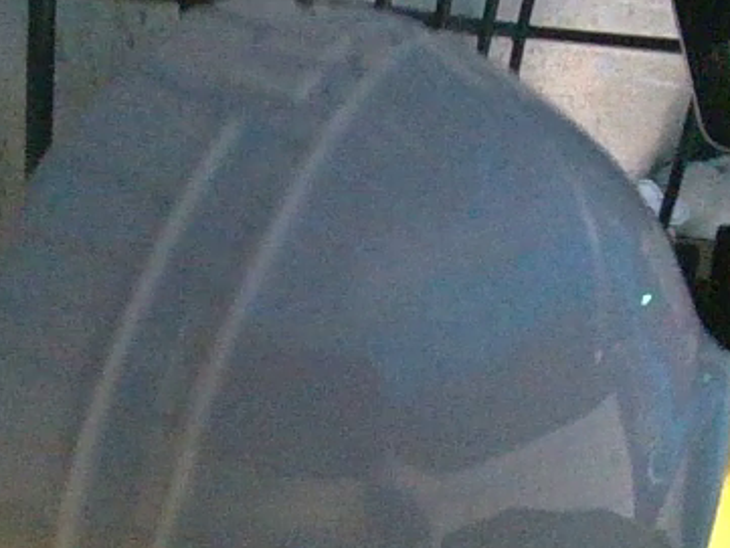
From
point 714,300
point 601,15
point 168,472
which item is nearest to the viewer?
point 168,472

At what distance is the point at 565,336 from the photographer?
2.98 inches

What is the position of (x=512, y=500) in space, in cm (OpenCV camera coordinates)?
(1.3, 2.1, 7.3)

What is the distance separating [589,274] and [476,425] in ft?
0.061

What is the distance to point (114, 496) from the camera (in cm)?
6.3

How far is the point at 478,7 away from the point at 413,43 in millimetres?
174

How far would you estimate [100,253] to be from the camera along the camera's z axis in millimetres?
66

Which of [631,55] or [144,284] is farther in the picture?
[631,55]

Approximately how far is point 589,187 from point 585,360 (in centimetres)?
1.7

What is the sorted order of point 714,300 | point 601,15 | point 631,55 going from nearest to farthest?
point 714,300 < point 601,15 < point 631,55

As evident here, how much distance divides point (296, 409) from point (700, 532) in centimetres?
4.6

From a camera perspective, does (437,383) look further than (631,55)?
No

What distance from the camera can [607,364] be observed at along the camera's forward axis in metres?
0.077

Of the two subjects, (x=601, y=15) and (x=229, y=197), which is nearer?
(x=229, y=197)

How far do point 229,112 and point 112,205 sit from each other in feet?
0.044

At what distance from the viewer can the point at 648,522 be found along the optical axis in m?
0.078

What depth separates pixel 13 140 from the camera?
11.6cm

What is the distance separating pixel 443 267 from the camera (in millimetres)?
71

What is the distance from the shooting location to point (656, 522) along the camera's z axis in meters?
0.079

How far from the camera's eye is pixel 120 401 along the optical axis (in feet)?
0.207

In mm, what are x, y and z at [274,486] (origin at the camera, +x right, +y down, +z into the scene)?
(-8, 18, 65)

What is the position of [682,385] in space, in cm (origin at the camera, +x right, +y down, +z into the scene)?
(3.1, 1.1, 8.2)
